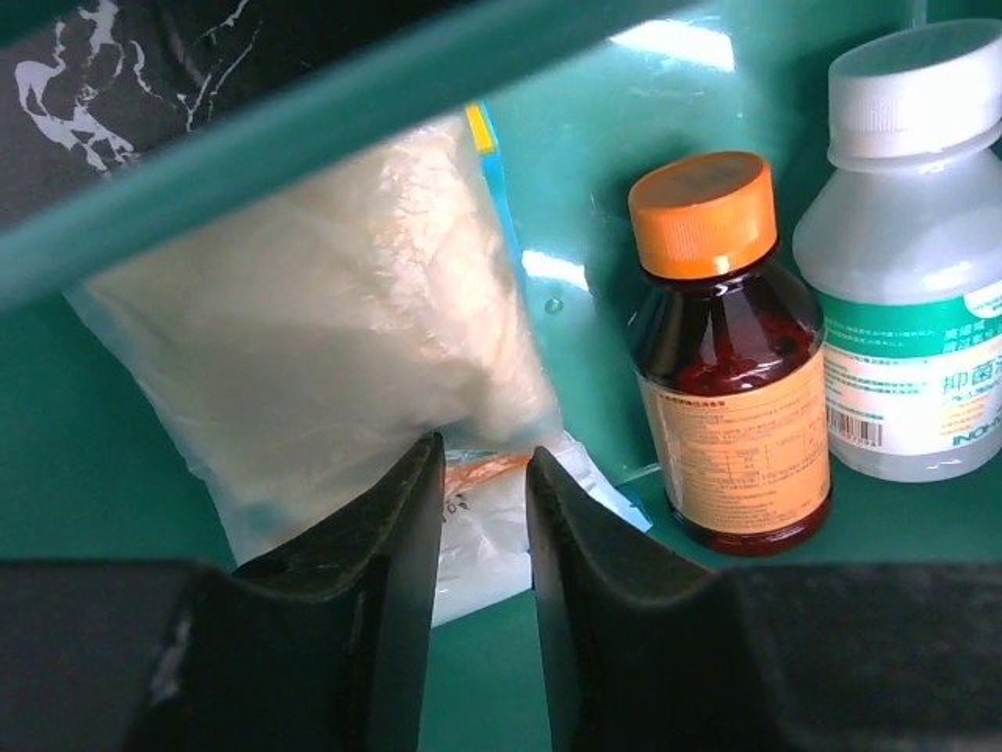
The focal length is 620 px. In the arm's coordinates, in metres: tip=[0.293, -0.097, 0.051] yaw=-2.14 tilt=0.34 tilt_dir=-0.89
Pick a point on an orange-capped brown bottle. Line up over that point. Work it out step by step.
Orange-capped brown bottle: at (730, 353)
Where the gripper would land: (482, 457)
Offset right in the picture ≈ 0.052 m
Offset up in the picture ≈ 0.031 m
Picture right, in the arm's axes = (cos(yaw), sin(yaw)) = (cos(-2.14), sin(-2.14)) = (-0.539, -0.842)
Picture up, in the arm's axes = (-sin(yaw), cos(yaw)) = (0.842, -0.539)
Move = offset right · picture right + offset up · picture up = 0.052 · (-0.539, -0.842) + 0.031 · (0.842, -0.539) = (-0.002, -0.060) m
Goal = tip + move = (0.293, -0.097) + (-0.002, -0.060) = (0.291, -0.157) m
Distance to move = √((-0.002)² + (-0.060)²) = 0.060 m
Already lined up (within 0.02 m)? 0.060 ≥ 0.02, so no
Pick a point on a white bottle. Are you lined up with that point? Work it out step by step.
White bottle: at (915, 267)
Where the gripper would land: (482, 457)
Offset right in the picture ≈ 0.087 m
Offset up in the picture ≈ 0.050 m
Picture right, in the arm's axes = (cos(yaw), sin(yaw)) = (cos(-2.14), sin(-2.14)) = (-0.539, -0.842)
Picture up, in the arm's axes = (-sin(yaw), cos(yaw)) = (0.842, -0.539)
Move = offset right · picture right + offset up · picture up = 0.087 · (-0.539, -0.842) + 0.050 · (0.842, -0.539) = (-0.005, -0.100) m
Goal = tip + move = (0.293, -0.097) + (-0.005, -0.100) = (0.288, -0.197) m
Distance to move = √((-0.005)² + (-0.100)²) = 0.100 m
Lined up (within 0.02 m)? 0.100 ≥ 0.02, so no
